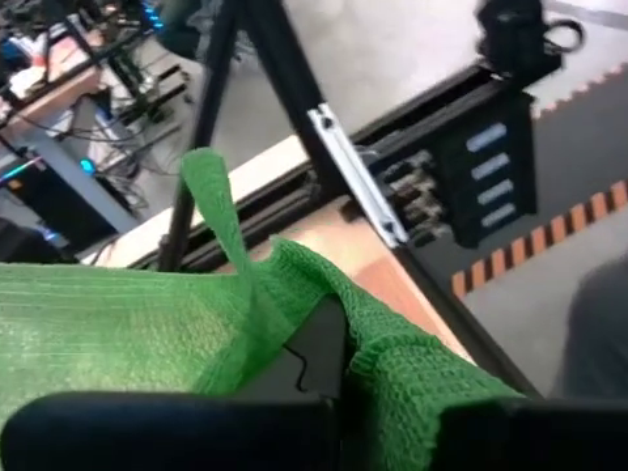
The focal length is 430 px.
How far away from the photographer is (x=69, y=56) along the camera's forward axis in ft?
5.471

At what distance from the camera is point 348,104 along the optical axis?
217.4 centimetres

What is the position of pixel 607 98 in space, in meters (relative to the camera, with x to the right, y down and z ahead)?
(1.015, -0.473, 1.484)

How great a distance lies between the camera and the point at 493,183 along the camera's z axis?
53.4 cm

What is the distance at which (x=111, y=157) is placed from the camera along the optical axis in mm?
2513

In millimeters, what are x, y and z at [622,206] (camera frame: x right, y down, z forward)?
(843, -80, 1173)

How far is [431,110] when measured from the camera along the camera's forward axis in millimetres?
513

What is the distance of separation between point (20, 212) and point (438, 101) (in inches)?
87.82

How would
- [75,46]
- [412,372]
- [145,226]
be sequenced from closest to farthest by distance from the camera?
[412,372]
[145,226]
[75,46]

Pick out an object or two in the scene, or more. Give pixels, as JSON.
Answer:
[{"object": "bandage", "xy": [37, 353]}]

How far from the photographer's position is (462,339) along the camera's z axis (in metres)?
0.320

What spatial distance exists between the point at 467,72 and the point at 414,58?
1.893 m

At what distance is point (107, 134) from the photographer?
2537 millimetres

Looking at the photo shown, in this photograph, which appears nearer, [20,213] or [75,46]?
[75,46]

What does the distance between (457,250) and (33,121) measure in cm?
169.4

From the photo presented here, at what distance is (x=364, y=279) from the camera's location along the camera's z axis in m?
0.397

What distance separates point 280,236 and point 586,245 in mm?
1000

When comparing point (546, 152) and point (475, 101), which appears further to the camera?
point (546, 152)
